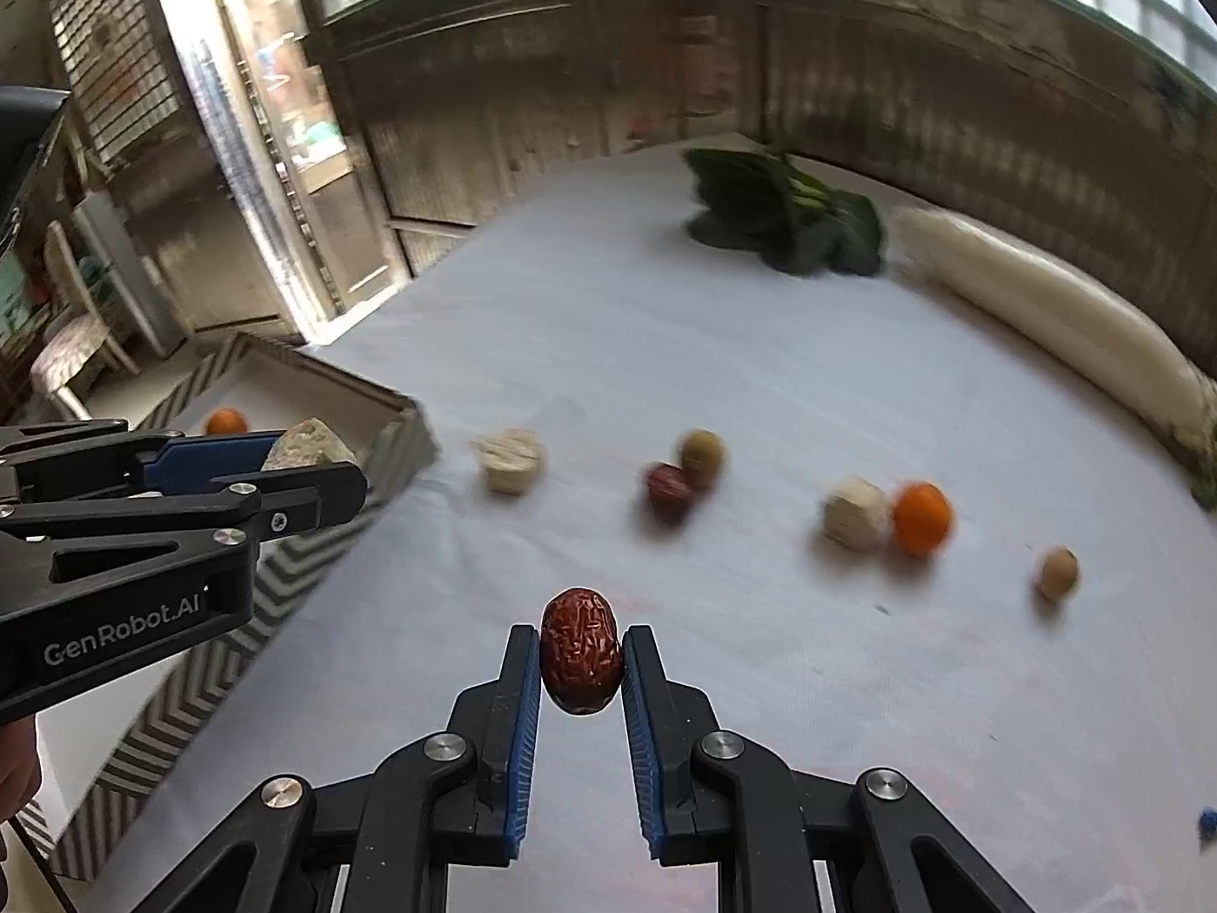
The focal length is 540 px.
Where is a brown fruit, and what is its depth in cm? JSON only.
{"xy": [582, 657], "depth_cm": 11.2}
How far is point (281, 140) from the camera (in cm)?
133.4
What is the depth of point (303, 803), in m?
0.063
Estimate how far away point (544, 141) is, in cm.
66.3
